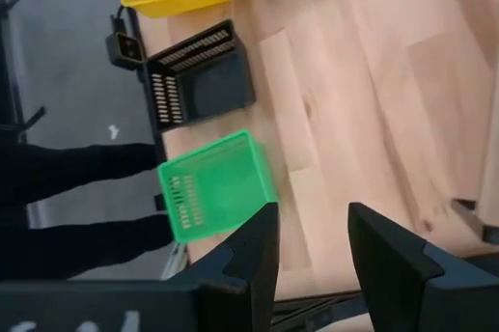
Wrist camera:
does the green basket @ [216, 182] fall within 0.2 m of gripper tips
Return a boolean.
false
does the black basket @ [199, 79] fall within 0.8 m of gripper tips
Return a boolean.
true
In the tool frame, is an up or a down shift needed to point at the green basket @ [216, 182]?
down
